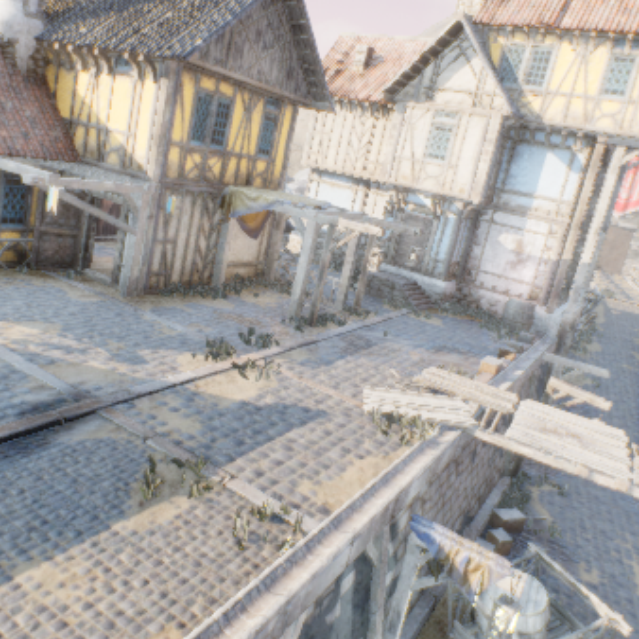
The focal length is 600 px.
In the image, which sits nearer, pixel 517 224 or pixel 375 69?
pixel 517 224

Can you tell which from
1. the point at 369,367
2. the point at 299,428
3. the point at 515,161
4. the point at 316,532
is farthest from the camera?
the point at 515,161

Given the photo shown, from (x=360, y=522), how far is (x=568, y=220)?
53.7 ft

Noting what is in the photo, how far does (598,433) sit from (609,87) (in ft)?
40.7

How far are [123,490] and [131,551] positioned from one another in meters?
1.11

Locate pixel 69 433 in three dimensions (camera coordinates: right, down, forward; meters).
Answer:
(-3.49, 1.56, 8.33)

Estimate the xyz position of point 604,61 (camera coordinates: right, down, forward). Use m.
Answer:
(8.97, -8.23, 19.18)

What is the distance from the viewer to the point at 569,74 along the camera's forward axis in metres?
19.7

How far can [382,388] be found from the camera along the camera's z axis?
12417 mm

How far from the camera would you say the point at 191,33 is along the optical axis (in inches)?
537

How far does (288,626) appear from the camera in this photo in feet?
21.0

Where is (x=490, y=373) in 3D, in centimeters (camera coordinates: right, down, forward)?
(412, 126, 1507)

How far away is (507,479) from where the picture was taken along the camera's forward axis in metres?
16.9

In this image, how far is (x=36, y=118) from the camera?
1503 centimetres

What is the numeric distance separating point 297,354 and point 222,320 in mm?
2419

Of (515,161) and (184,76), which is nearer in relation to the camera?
(184,76)

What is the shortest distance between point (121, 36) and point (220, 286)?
709 cm

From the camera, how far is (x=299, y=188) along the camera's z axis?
203ft

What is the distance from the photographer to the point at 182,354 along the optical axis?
12132 millimetres

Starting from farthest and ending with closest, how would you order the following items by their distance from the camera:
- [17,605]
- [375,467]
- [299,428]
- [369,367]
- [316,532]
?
1. [369,367]
2. [299,428]
3. [375,467]
4. [316,532]
5. [17,605]

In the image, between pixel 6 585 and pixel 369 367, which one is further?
pixel 369 367

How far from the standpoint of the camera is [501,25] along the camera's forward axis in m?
20.1

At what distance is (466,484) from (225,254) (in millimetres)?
8889
